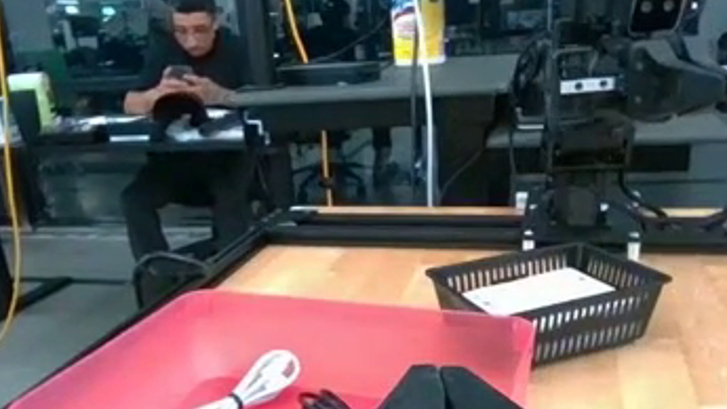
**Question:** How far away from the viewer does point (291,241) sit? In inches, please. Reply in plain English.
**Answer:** Point (291,241) lies at roughly 32.3 inches from the camera.

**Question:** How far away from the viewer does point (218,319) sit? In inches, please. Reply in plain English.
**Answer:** Point (218,319) lies at roughly 19.6 inches from the camera.

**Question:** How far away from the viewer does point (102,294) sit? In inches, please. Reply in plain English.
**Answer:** Point (102,294) lies at roughly 118.7 inches from the camera.

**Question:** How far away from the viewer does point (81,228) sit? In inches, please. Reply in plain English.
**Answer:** Point (81,228) lies at roughly 155.0 inches from the camera.

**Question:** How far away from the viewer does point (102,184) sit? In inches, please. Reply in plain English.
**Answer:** Point (102,184) lies at roughly 149.1 inches from the camera.

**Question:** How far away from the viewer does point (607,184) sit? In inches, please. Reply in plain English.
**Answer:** Point (607,184) lies at roughly 28.4 inches from the camera.

